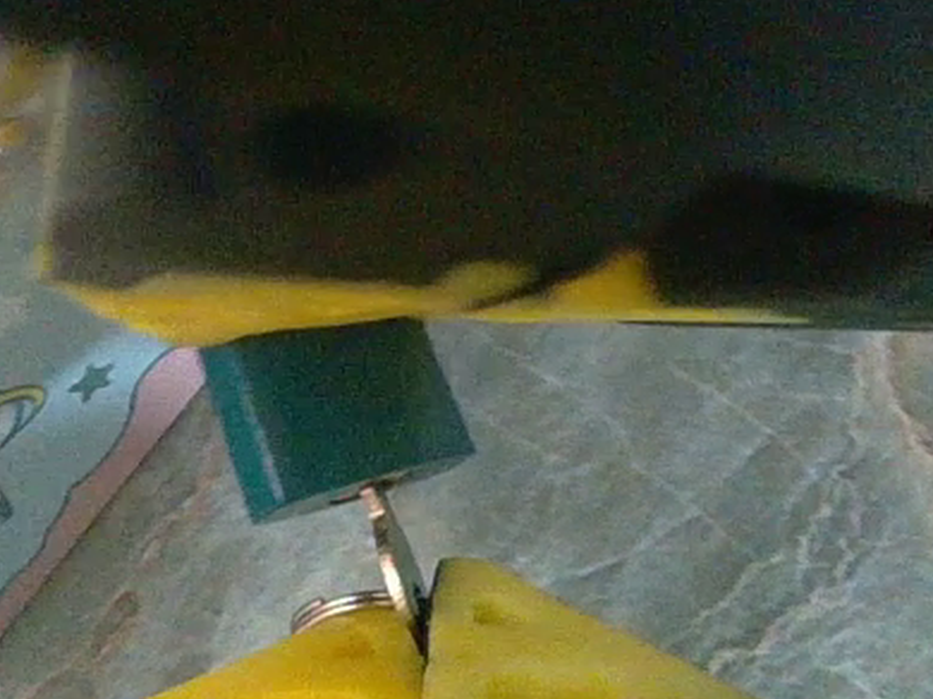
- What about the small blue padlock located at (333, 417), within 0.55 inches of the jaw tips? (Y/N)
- N
